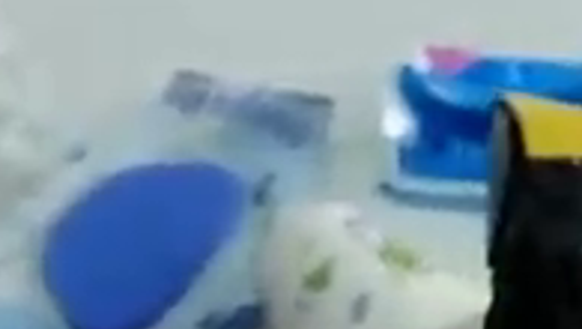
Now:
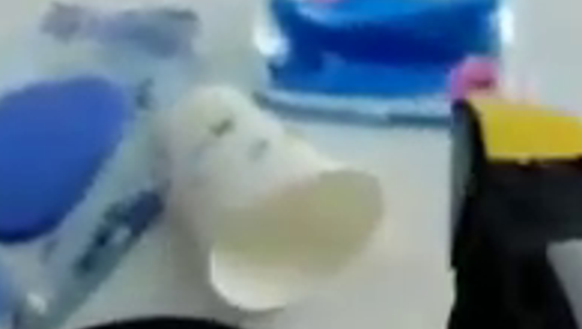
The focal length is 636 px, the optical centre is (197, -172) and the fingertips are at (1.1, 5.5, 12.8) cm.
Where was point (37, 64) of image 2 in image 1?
[149, 144]
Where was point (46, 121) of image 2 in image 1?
[149, 209]
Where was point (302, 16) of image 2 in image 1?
[432, 95]
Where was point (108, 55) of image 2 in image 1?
[229, 138]
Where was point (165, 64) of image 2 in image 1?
[292, 154]
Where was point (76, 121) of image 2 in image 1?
[183, 212]
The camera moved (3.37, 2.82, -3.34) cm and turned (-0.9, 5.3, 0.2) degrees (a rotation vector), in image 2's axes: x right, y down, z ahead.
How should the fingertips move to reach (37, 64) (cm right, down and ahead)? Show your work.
Match in image 1: (149, 144)
Lens distortion: too large to triangulate
Estimated depth: about 33.9 cm
Right of the camera: about -9.2 cm
Down from the camera: about 13.6 cm
From the fingertips = (right, down, depth) - fingertips = (-9.2, 13.6, 33.9) - (1.1, 5.5, 12.8) = (-10.3, 8.1, 21.1) cm
If I closed now, would that point be between the fingertips? no
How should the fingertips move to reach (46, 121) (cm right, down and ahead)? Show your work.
Match in image 1: (149, 209)
Lens distortion: too large to triangulate
Estimated depth: about 29.1 cm
Right of the camera: about -7.7 cm
Down from the camera: about 14.8 cm
From the fingertips = (right, down, depth) - fingertips = (-7.7, 14.8, 29.1) - (1.1, 5.5, 12.8) = (-8.8, 9.3, 16.3) cm
If I closed now, would that point be between the fingertips? no
